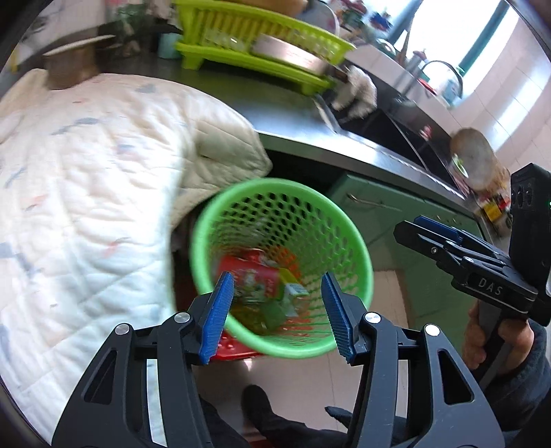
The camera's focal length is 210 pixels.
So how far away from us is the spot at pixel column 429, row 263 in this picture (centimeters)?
The spot at pixel column 429, row 263 sits 109.7 cm from the camera.
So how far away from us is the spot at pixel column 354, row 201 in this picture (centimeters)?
The spot at pixel column 354, row 201 sits 47.5 cm from the camera.
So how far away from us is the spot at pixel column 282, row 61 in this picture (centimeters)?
The spot at pixel column 282, row 61 sits 36.6 cm from the camera.
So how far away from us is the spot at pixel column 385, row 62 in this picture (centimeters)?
The spot at pixel column 385, row 62 sits 60.0 cm from the camera.
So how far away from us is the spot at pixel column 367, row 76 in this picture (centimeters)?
The spot at pixel column 367, row 76 sits 37.7 cm from the camera.
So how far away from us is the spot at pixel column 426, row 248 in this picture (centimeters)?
The spot at pixel column 426, row 248 sits 12.8 cm from the camera.
